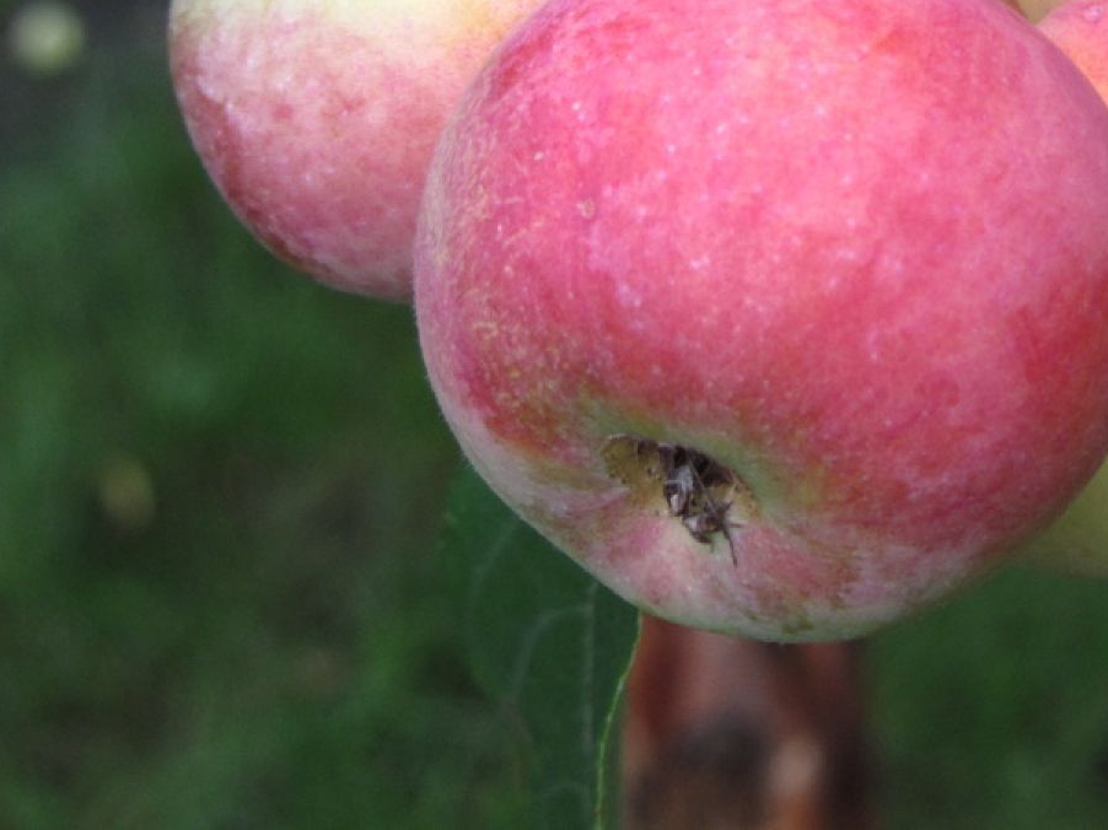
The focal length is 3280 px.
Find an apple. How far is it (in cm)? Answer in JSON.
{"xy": [780, 280], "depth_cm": 27.0}
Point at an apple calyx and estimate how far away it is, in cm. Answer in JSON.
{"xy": [678, 484], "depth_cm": 28.4}
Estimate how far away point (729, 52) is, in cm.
27.5
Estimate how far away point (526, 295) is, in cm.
27.5
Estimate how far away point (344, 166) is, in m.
0.31
